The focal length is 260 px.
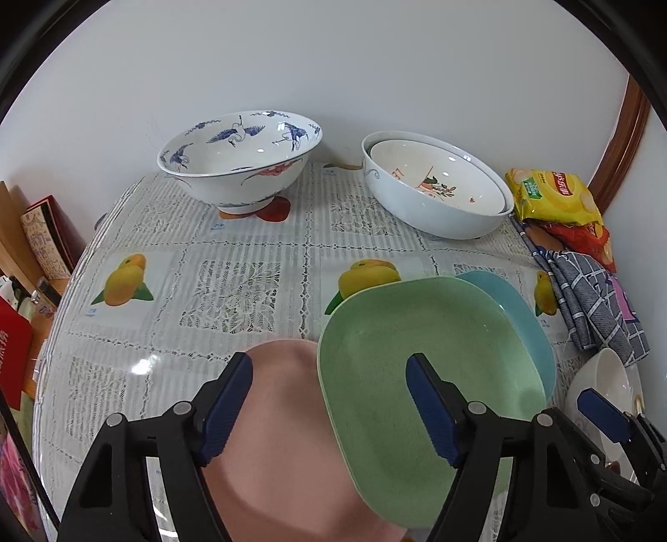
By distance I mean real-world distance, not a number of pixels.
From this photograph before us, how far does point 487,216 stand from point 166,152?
0.337 m

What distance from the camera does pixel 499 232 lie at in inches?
11.89

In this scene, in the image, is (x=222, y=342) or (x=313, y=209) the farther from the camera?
(x=313, y=209)

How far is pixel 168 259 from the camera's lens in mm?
221

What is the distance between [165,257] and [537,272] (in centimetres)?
44.2

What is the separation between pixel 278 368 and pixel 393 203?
184mm

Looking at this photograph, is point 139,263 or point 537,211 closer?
point 139,263

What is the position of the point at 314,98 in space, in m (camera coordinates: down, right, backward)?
(-0.263, -0.021, -0.279)

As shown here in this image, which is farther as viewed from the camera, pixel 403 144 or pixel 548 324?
pixel 403 144

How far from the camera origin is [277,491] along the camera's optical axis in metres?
0.124

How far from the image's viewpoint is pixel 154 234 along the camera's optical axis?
24.0 cm

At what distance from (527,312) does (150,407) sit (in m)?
0.335

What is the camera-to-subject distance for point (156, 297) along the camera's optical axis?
0.641 ft

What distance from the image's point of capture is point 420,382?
0.306 feet

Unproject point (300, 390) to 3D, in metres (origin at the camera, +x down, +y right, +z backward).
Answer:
(0.065, -0.019, -0.157)

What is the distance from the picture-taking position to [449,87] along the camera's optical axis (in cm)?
25.7

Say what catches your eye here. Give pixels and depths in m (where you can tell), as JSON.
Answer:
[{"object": "table", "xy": [200, 288], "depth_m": 0.207}, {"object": "blue-patterned bowl", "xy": [240, 156], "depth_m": 0.293}, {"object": "pink plate", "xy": [288, 450], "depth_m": 0.139}, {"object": "white wall", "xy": [334, 63]}]

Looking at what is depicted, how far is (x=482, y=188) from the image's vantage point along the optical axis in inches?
11.15
